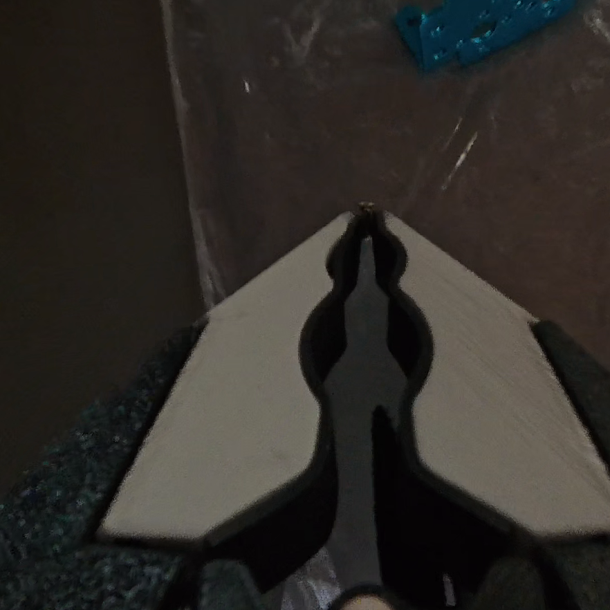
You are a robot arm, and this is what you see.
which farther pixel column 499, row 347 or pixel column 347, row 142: pixel column 347, row 142
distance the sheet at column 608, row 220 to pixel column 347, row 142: 0.080 m
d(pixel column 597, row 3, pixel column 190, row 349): 0.153 m
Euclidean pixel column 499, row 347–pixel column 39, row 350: 0.153 m
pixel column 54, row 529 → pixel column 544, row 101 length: 0.156 m
